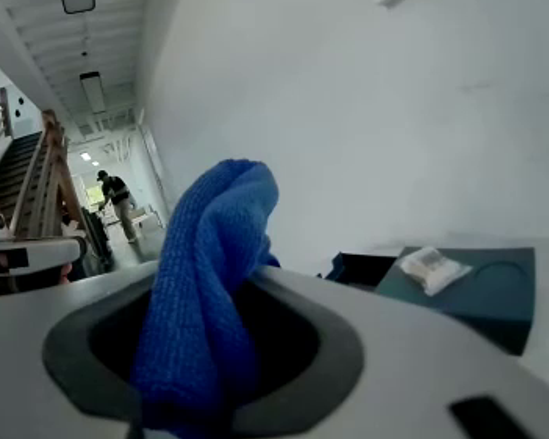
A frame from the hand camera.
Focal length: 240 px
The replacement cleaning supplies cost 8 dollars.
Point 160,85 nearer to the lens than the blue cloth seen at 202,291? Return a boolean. false
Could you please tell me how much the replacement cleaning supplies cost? 8 dollars
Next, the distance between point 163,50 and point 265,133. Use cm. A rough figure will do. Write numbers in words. one hundred twenty-one centimetres
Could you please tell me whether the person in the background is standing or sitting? Standing
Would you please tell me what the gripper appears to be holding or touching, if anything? It appears to be holding or touching a blue cloth.
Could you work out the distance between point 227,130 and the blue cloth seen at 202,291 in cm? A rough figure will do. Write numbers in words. one hundred fifteen centimetres
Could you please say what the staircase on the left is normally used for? It is normally used for walking up or down between different levels.
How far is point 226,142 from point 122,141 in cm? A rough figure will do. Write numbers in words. three hundred fifty-eight centimetres
